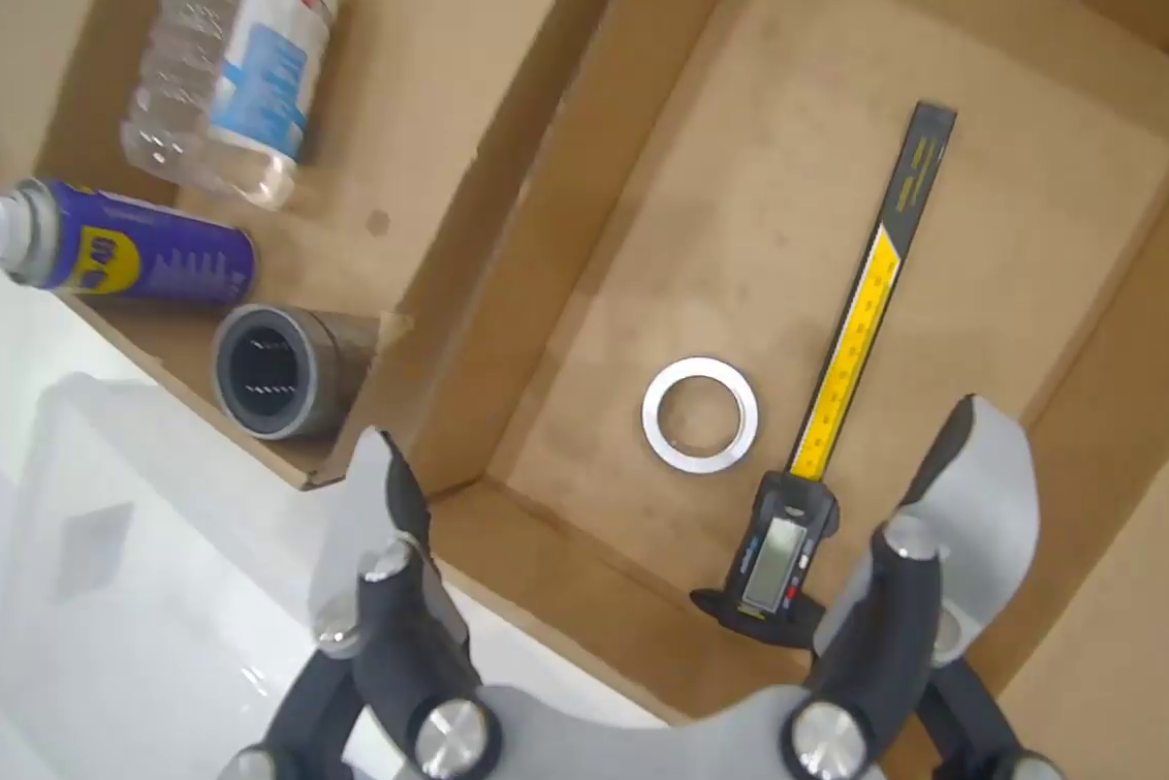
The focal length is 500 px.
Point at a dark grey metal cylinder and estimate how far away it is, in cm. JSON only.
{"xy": [285, 372], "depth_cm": 19.4}
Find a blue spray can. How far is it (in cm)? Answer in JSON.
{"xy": [147, 258], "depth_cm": 20.1}
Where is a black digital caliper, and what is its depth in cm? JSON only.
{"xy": [863, 317], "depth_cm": 20.2}
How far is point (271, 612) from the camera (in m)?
0.281
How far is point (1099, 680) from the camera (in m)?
0.149
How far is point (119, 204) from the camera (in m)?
0.190
